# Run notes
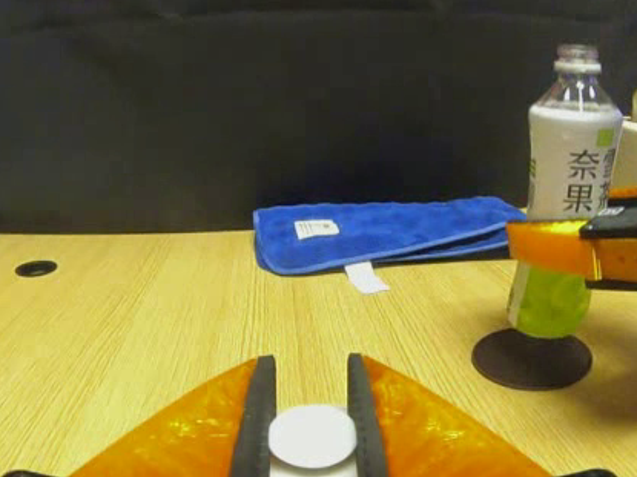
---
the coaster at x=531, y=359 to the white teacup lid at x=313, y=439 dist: 30 cm
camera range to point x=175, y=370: 38 cm
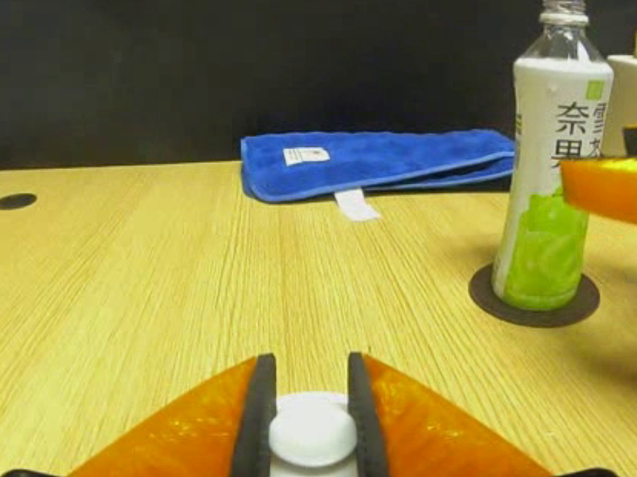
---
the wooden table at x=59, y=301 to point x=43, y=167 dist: 41 cm
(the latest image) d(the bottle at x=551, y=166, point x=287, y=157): 39 cm
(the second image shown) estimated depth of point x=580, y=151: 25 cm
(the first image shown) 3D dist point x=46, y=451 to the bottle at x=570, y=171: 38 cm
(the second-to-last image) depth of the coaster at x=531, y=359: 35 cm
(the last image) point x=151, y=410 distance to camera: 24 cm
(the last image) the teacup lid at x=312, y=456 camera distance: 11 cm
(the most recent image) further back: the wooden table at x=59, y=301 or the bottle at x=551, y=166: the wooden table
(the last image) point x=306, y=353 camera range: 29 cm
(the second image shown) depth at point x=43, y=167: 65 cm
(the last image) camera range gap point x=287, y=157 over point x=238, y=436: 49 cm
